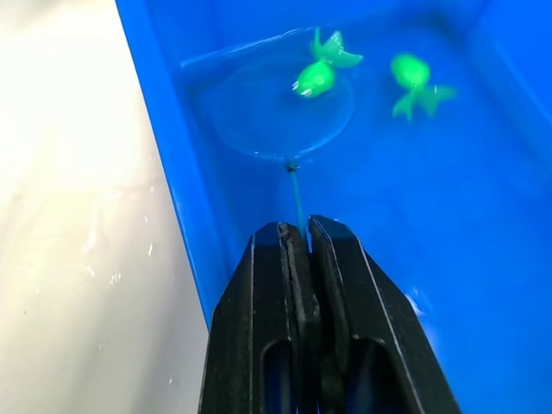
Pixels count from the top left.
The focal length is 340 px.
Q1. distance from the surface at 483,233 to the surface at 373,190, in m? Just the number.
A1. 0.056

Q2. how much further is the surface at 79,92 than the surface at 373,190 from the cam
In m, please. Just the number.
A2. 0.061

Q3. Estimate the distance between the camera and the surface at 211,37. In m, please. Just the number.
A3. 0.176

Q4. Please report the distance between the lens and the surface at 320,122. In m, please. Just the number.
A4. 0.172

